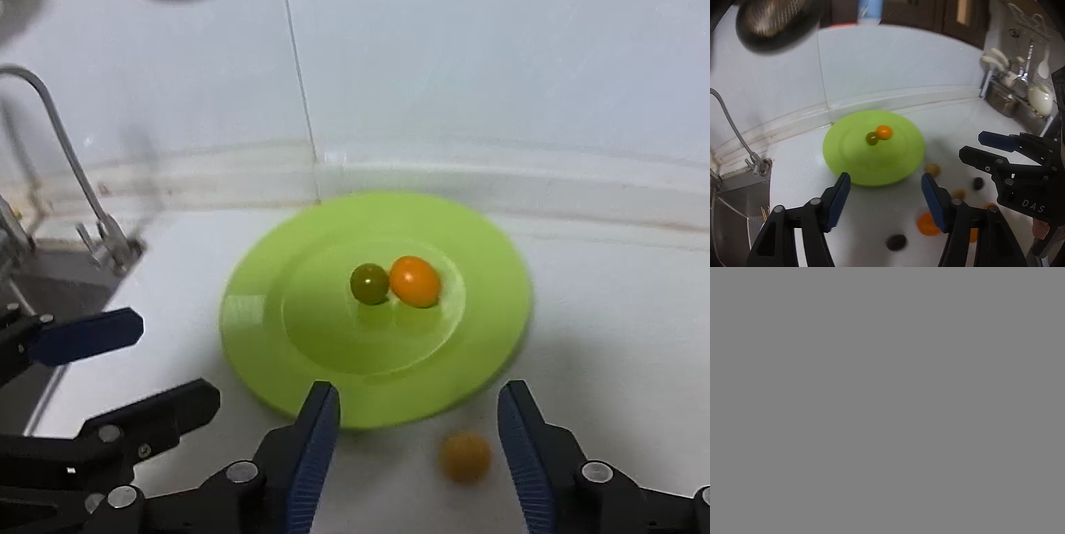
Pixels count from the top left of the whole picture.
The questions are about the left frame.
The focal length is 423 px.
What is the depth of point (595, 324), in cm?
26.4
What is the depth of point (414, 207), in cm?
34.2
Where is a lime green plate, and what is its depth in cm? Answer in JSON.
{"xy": [255, 327], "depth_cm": 25.7}
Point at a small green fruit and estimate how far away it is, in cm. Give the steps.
Position in the image: (370, 284)
Edges: (370, 263), (370, 305)
Size in pixels = 305 - 263 = 42 px
Physical size ≈ 2.8 cm
Distance from the camera = focal length · physical size / size in pixels = 423 · 2.8 / 42 = 28.2 cm
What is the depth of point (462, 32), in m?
0.290
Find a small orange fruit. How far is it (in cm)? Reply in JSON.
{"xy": [414, 281], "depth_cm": 24.8}
